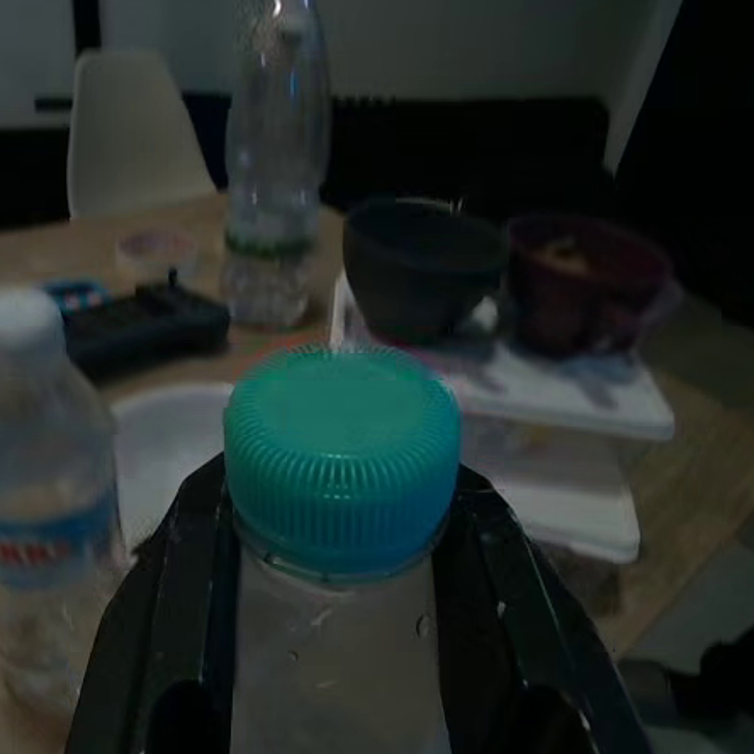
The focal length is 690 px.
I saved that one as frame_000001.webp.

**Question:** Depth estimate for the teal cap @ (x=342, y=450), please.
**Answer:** The camera is 7.4 centimeters from the teal cap @ (x=342, y=450).

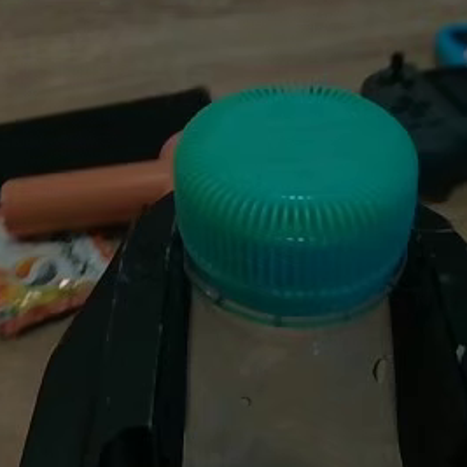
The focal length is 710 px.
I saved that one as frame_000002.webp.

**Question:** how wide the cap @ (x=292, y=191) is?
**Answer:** 2.7 centimeters, roughly.

